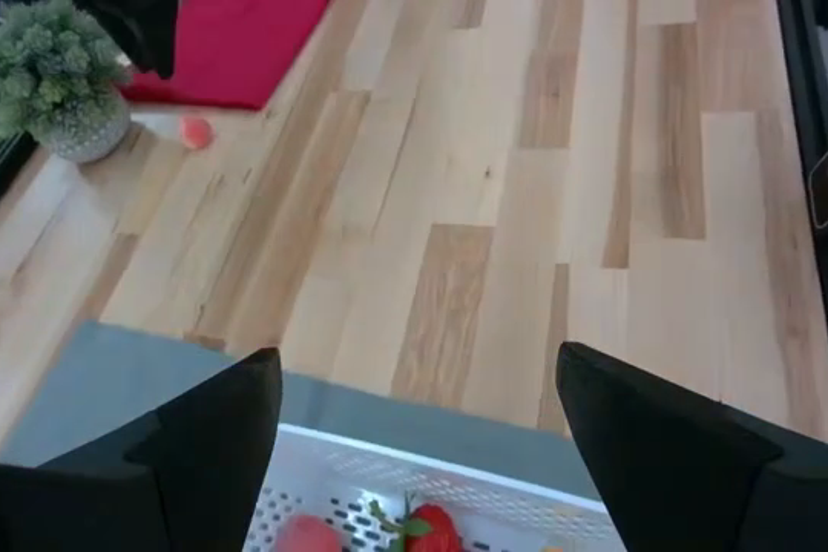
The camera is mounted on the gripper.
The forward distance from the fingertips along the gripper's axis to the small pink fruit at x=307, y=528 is 0.109 metres.
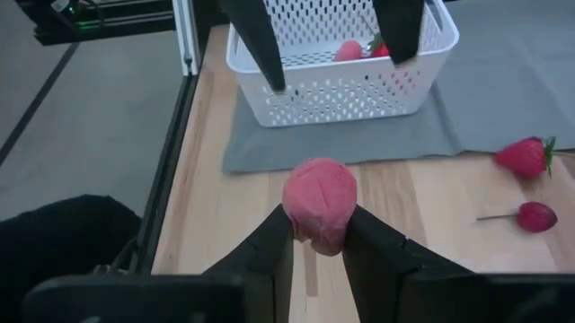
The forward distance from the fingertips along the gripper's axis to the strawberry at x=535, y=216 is 0.095 metres.
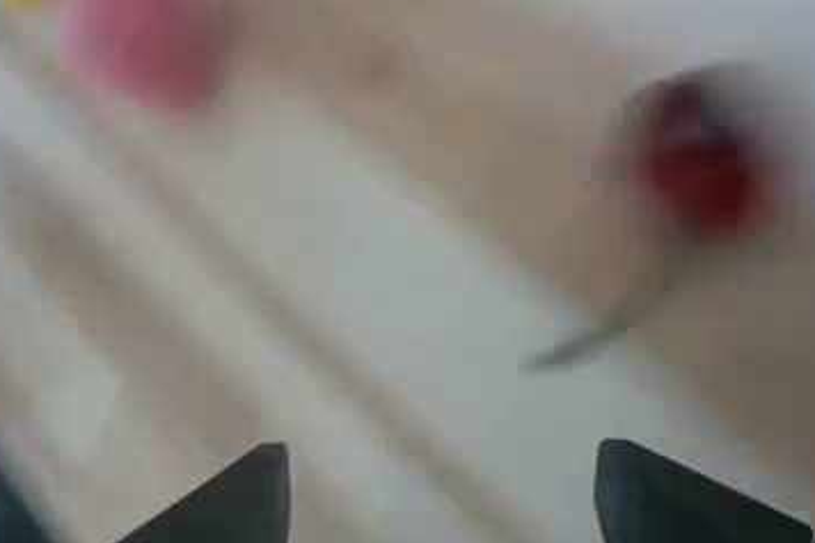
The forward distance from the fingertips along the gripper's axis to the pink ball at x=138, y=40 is 0.062 metres.
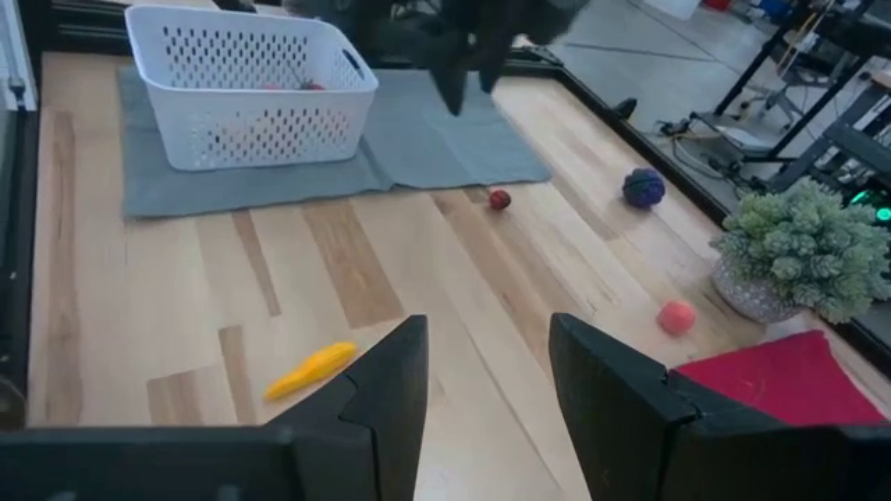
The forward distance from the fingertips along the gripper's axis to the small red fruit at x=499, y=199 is 0.378 metres.
